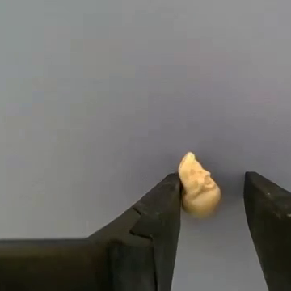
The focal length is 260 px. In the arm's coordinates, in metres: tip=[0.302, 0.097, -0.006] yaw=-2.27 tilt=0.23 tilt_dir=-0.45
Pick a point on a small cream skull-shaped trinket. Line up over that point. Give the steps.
Small cream skull-shaped trinket: at (199, 186)
Going straight down, the gripper lands at: (211, 188)
Offset right in the picture: about -0.005 m
Offset up in the picture: about 0.004 m
Picture right, in the arm's axes = (cos(yaw), sin(yaw)) = (cos(-2.27), sin(-2.27)) = (-0.644, -0.765)
Picture up, in the arm's axes = (-sin(yaw), cos(yaw)) = (0.765, -0.644)
Move = offset right * picture right + offset up * picture up = -0.005 * (-0.644, -0.765) + 0.004 * (0.765, -0.644) = (0.006, 0.001) m
Target = tip + move = (0.302, 0.097) + (0.006, 0.001) = (0.308, 0.098) m
Length of the move = sqrt(0.006^2 + 0.001^2) = 0.006 m
Lined up already (within 0.02 m)? 0.006 < 0.02, so yes
